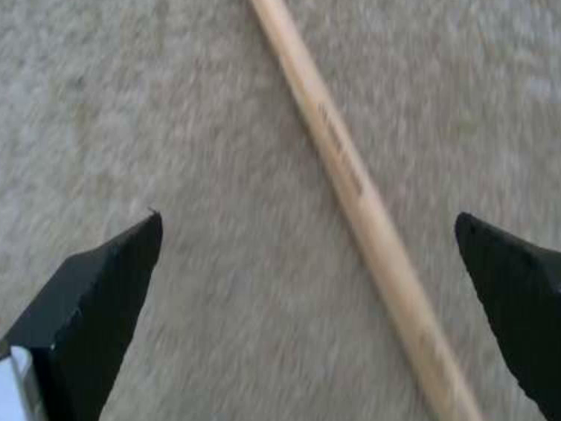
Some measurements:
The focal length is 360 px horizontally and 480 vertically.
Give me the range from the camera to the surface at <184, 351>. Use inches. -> The depth is 6 inches.
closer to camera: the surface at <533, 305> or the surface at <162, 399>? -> It looks like the surface at <533, 305> is nearer.
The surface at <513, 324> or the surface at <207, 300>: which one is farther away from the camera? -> The surface at <207, 300> is the more distant one.
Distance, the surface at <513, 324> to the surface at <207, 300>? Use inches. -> 4 inches or so.
